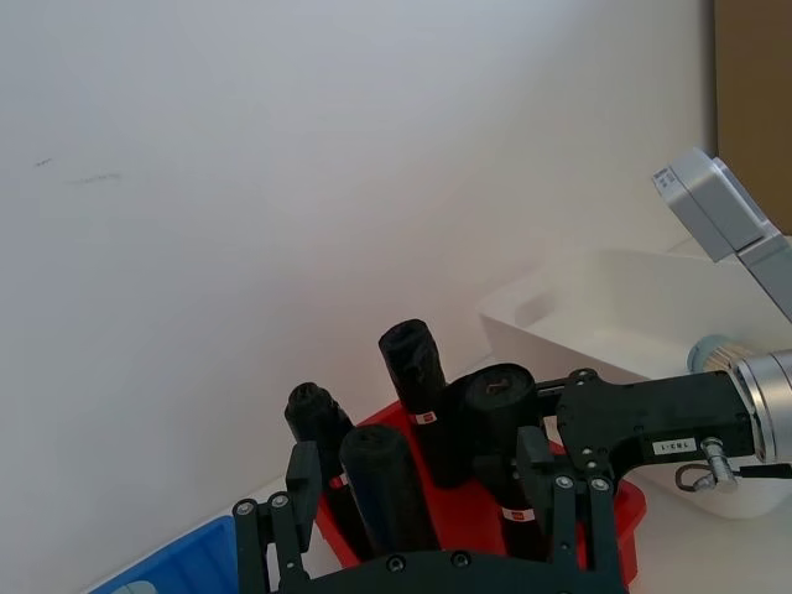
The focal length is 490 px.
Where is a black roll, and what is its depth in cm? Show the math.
Location: (378, 460)
Opposite edges: (357, 501), (420, 480)
Apparent size = sqrt((420 - 357)**2 + (501 - 480)**2) = 66 px
Physical size ~ 3.9 cm
Depth = focal length * physical size / apparent size = 490 * 3.9 / 66 = 29.0 cm
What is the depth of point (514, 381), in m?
0.307
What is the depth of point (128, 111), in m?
0.418
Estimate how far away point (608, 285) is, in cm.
58.9
